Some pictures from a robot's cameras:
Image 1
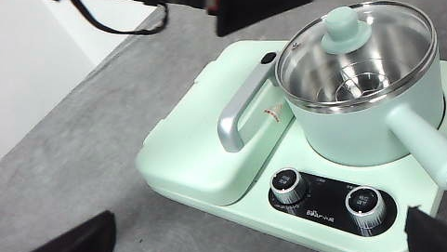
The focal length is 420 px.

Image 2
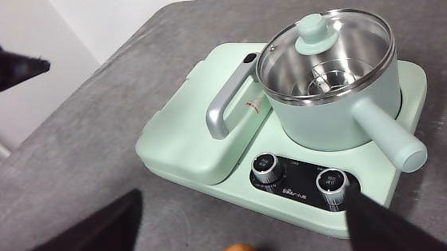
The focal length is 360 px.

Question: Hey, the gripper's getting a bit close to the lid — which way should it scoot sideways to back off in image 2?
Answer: Left

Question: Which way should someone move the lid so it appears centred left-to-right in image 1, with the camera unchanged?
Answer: Left

